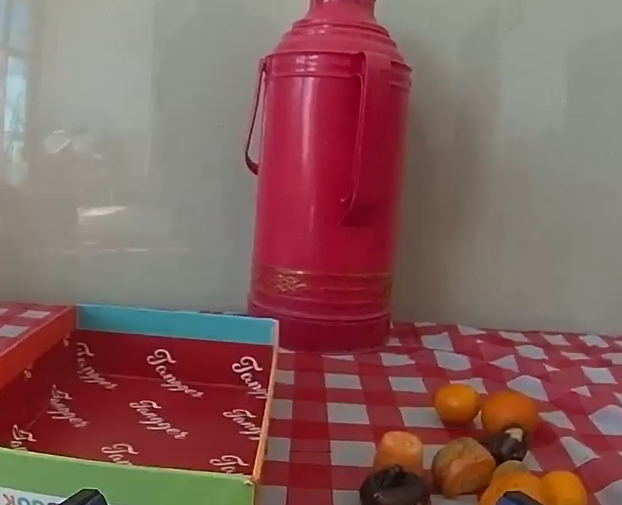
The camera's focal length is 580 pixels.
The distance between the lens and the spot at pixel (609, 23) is 67.2 centimeters.
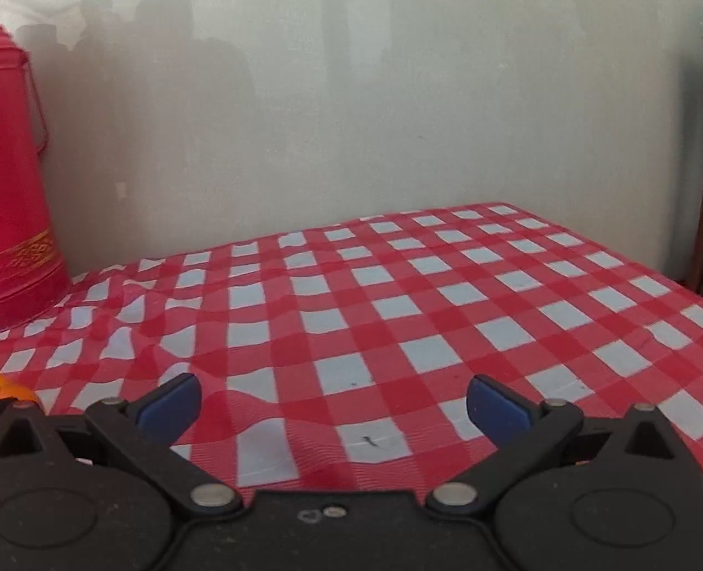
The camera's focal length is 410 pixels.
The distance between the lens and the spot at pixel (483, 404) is 11.9 centimeters.
